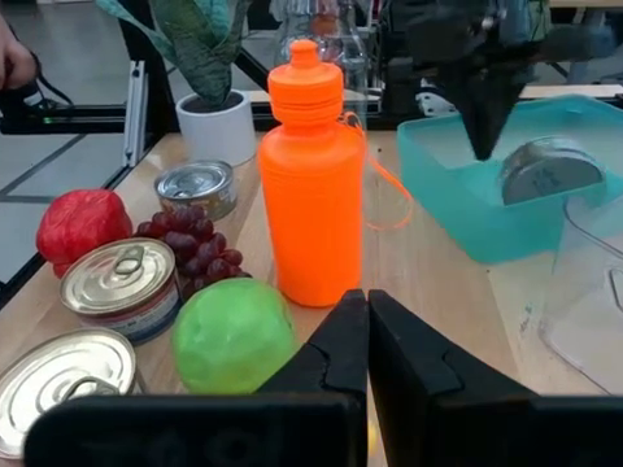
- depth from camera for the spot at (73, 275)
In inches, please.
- about 12.9 in
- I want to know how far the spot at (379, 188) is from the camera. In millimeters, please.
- about 485 mm
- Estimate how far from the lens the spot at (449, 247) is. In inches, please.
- about 15.4 in
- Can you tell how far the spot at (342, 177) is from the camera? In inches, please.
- about 10.9 in
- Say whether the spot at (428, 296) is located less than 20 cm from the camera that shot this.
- no
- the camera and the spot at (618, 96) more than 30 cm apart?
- yes
